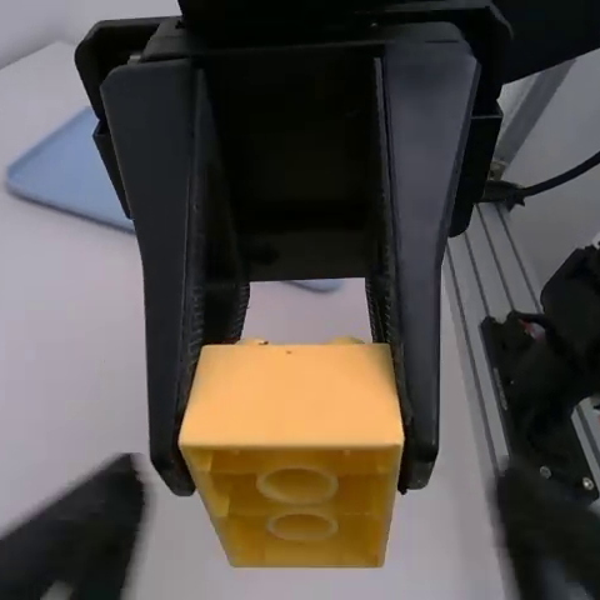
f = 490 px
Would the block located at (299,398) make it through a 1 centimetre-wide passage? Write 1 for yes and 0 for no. 0
